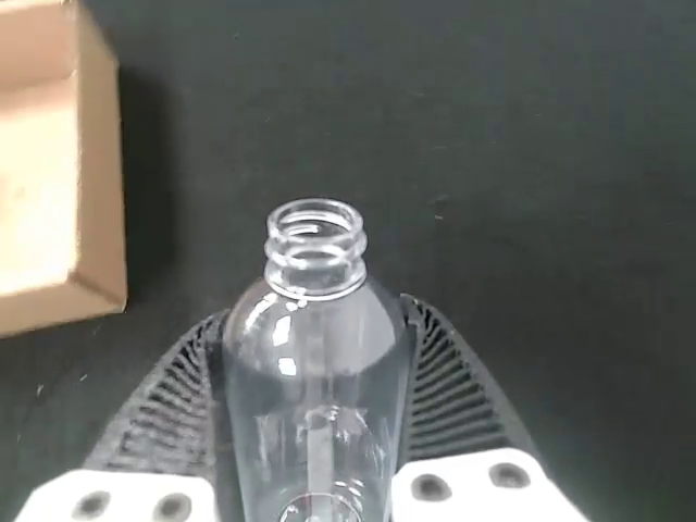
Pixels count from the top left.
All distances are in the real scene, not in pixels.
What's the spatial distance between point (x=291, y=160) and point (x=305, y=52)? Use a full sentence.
The distance separating point (x=291, y=160) and point (x=305, y=52) is roughly 2.7 in.
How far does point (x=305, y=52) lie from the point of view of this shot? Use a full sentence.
The estimated depth of point (x=305, y=52) from the camera is 11.1 in.
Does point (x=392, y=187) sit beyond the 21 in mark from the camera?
no
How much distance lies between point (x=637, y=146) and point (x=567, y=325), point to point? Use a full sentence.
In the real scene, point (x=637, y=146) and point (x=567, y=325) are separated by 4.0 in, point to point.
